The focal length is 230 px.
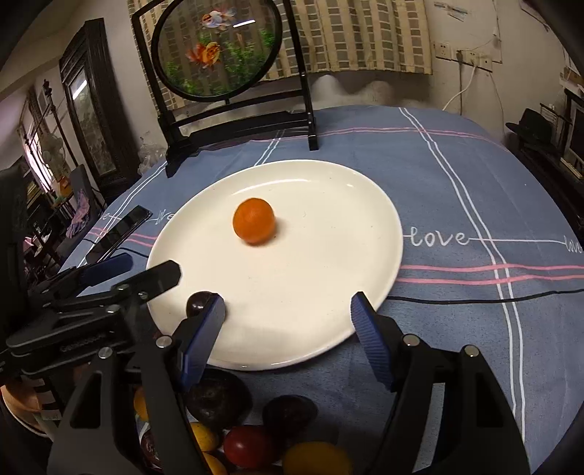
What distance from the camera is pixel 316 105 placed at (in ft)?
3.081

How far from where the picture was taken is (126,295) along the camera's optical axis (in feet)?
0.305

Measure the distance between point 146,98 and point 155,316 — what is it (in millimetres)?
1513

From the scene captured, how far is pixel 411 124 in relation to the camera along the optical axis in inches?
14.58

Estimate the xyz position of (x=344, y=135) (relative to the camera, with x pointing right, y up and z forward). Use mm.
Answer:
(108, 201, 395)

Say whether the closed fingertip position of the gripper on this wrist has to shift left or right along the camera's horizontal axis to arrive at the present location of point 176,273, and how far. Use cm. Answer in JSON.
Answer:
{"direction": "left", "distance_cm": 7.8}

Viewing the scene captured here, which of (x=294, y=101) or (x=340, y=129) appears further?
(x=294, y=101)

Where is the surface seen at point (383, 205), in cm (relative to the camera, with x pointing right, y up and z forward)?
(8.9, 3.1, 19.7)

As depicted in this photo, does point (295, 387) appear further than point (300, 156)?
No

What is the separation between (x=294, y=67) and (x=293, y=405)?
1.031 meters

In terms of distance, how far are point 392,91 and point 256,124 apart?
2.547 feet

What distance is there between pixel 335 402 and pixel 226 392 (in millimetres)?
72

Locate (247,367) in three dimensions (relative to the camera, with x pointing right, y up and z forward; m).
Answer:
(-0.025, -0.079, 0.119)

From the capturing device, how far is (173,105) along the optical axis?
3.302 feet

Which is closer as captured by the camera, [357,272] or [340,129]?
[357,272]

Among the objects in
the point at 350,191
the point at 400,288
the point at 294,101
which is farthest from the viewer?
the point at 294,101

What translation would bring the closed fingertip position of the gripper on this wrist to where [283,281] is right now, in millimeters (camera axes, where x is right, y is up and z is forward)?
(-6, -2, 66)

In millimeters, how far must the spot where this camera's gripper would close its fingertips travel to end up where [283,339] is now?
44

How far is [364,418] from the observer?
0.337ft

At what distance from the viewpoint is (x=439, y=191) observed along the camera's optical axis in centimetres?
22.9

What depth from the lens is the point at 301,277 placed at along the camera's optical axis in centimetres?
19.4

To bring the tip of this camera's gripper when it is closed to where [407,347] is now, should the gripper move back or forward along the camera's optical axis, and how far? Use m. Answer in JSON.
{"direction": "back", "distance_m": 0.061}

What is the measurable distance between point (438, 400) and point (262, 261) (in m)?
0.196

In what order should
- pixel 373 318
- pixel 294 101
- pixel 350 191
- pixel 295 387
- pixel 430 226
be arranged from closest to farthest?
pixel 373 318 → pixel 295 387 → pixel 430 226 → pixel 350 191 → pixel 294 101

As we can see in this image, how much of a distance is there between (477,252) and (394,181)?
143 millimetres

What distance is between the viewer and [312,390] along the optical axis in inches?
4.94

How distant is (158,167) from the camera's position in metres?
0.498
